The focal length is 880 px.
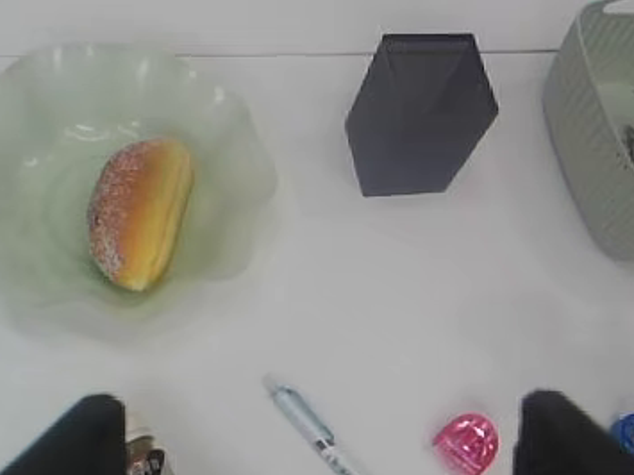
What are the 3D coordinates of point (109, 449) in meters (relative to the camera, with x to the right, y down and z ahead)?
(-0.025, 0.026, 0.108)

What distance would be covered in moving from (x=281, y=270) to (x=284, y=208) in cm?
5.3

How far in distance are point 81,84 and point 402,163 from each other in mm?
242

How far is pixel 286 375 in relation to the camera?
603 mm

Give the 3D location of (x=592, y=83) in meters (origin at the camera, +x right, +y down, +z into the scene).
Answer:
(0.211, -0.119, 0.677)

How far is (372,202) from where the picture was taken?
688 mm

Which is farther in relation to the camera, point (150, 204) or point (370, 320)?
point (370, 320)

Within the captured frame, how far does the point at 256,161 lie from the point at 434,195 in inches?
6.40

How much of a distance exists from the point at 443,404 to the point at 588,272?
175 mm

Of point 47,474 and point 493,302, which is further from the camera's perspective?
point 493,302

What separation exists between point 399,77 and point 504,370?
22.6 centimetres

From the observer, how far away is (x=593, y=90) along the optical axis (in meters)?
0.676

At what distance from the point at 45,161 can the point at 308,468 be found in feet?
0.938

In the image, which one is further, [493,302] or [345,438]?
[493,302]

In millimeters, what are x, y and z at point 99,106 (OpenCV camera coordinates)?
(-161, -97, 648)

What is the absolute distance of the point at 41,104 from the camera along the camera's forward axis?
62.4 cm

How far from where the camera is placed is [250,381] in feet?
1.953

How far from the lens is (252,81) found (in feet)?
2.355

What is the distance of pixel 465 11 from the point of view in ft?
2.655

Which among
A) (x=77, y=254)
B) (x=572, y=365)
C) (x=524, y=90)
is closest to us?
(x=77, y=254)

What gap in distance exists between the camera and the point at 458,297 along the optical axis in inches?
26.14

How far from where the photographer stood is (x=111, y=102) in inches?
25.56

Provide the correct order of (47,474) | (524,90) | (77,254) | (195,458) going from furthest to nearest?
(524,90) > (77,254) > (195,458) > (47,474)
